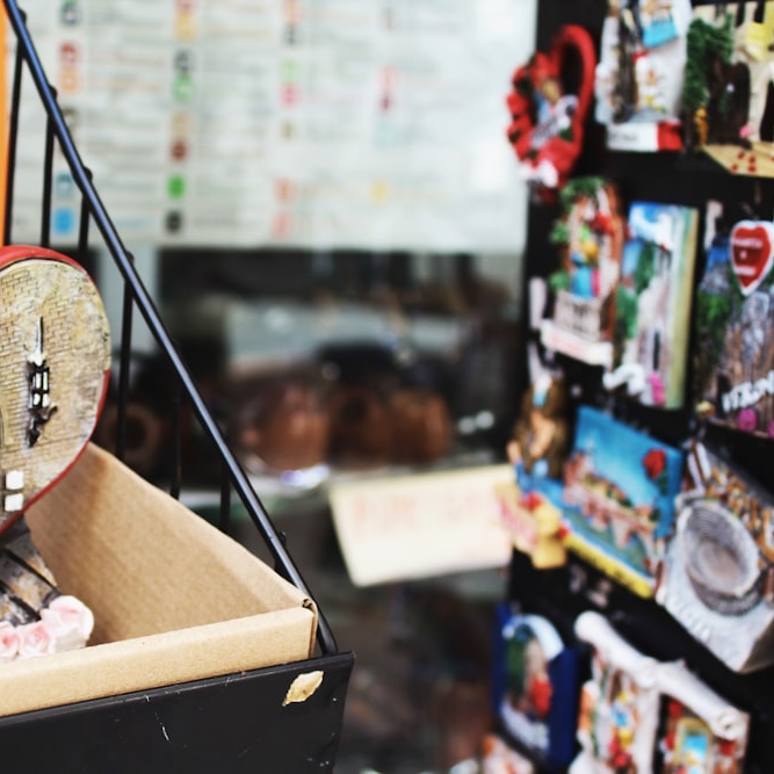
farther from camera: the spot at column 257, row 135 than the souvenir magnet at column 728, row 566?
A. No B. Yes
B
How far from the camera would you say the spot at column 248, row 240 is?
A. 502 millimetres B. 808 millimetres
B
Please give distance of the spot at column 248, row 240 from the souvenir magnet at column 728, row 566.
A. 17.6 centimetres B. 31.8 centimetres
B
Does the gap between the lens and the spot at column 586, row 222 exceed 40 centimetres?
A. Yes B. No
A
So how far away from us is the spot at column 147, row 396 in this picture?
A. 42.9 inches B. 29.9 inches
B
